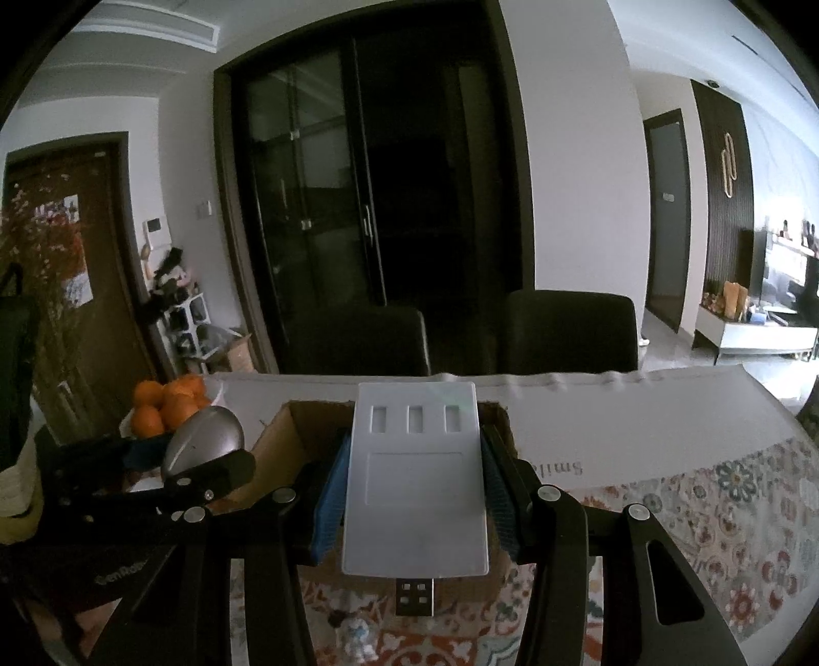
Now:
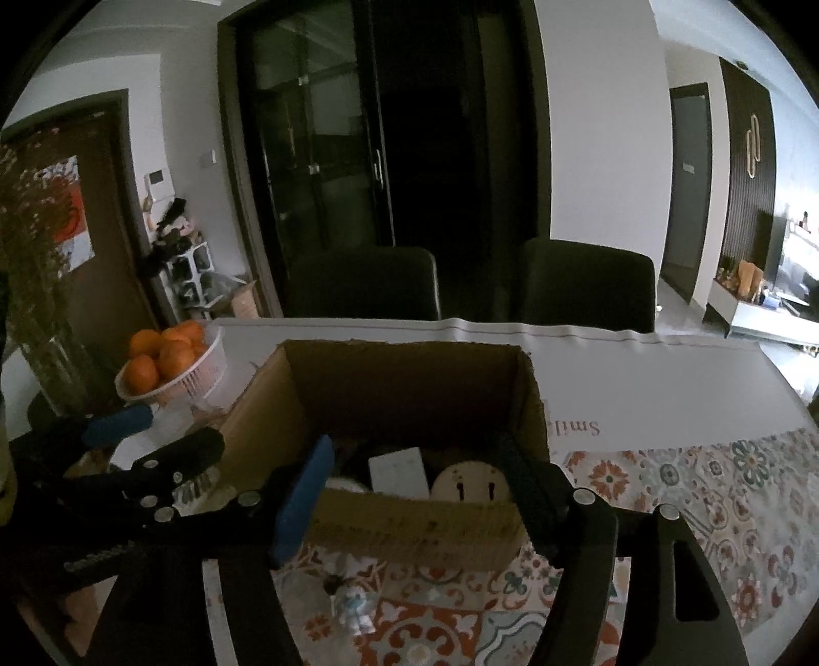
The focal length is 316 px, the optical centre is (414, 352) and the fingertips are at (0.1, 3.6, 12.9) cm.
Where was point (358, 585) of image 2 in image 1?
[360, 618]
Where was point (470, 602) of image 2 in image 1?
[465, 629]
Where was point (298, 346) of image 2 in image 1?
[301, 406]
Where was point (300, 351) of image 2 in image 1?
[303, 410]
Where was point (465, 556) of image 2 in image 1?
[458, 587]
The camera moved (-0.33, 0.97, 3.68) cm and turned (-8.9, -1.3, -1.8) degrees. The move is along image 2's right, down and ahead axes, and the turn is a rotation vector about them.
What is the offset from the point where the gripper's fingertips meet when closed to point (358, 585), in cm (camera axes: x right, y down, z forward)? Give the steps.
Same point in image 1: (360, 618)
Lens distortion: too large to triangulate
Estimated depth ≈ 23.1 cm
Right of the camera ≈ -5.2 cm
Down from the camera ≈ 21.4 cm
From the fingertips = (right, down, depth) - fingertips = (-5.2, 21.4, 23.1) - (0.1, 3.6, 12.9) = (-5.3, 17.8, 10.2) cm
Would the fingertips close on that exact spot? no
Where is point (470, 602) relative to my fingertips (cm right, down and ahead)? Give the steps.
Same point in image 1: (465, 629)
Lens distortion: too large to triangulate
Estimated depth ≈ 20.9 cm
Right of the camera ≈ 4.8 cm
Down from the camera ≈ 21.7 cm
From the fingertips = (right, down, depth) - fingertips = (4.8, 21.7, 20.9) - (0.1, 3.6, 12.9) = (4.7, 18.1, 8.0) cm
Would the fingertips close on that exact spot? no
